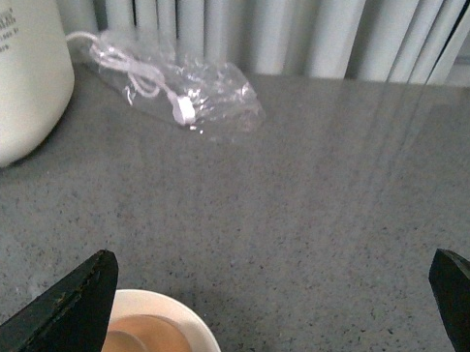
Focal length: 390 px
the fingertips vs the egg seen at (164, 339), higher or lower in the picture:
higher
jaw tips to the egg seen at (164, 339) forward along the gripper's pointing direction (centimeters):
7.0
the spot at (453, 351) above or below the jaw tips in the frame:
below
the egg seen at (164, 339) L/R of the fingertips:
left
